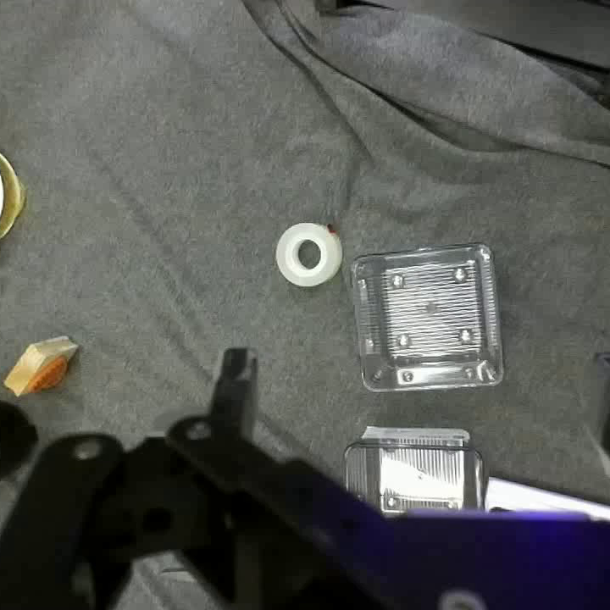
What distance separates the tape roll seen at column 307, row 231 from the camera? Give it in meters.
It's 0.522 meters away.
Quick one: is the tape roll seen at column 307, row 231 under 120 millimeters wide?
yes
